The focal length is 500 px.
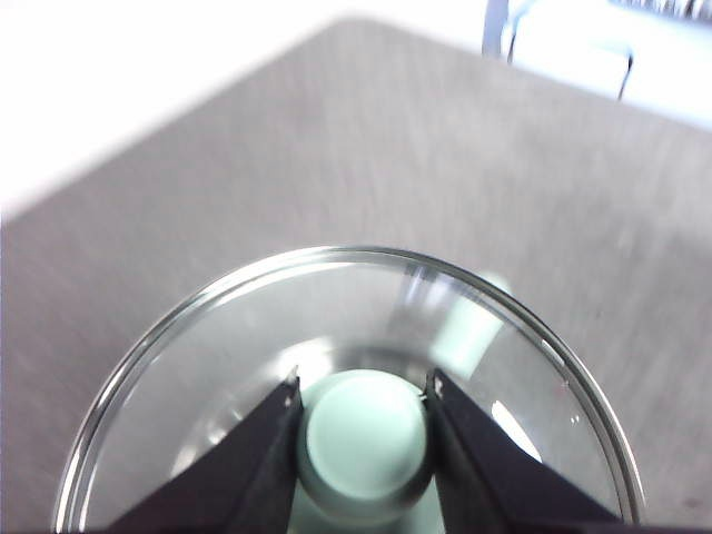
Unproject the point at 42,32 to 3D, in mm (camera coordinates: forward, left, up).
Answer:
(467, 298, 218)

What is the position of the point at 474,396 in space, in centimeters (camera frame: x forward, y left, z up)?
(17.1, -3.7, -4.4)

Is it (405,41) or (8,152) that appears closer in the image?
(8,152)

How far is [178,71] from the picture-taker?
0.62 m

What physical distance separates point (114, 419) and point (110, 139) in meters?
0.53

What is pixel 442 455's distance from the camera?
0.335 ft

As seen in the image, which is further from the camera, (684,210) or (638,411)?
(684,210)

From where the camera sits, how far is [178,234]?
0.50m

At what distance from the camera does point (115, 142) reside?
0.59 metres

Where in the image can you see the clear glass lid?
(221,367)

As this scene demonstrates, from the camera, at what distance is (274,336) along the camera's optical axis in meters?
0.17

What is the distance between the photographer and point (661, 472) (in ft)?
1.19

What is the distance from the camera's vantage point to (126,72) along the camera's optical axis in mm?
561

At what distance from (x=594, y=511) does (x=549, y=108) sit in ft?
2.23

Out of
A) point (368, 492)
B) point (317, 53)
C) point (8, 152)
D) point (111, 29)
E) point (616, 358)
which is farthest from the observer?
point (317, 53)

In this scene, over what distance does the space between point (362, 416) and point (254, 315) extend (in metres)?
0.07

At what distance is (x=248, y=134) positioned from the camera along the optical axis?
61.0cm

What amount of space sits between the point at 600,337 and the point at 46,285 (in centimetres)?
48.8
